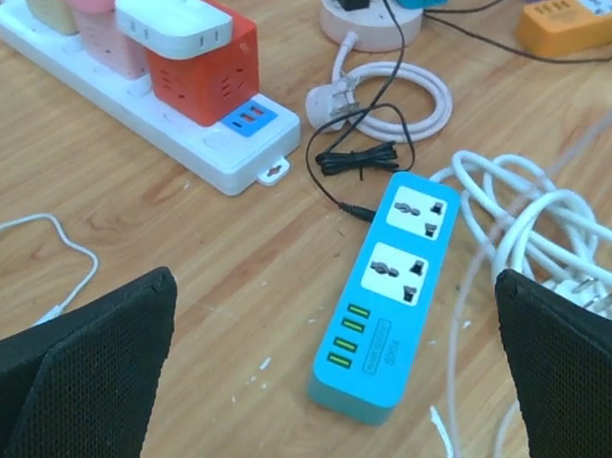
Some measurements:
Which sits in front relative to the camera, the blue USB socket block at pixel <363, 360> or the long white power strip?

blue USB socket block

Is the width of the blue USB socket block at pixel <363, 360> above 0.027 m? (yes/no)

Yes.

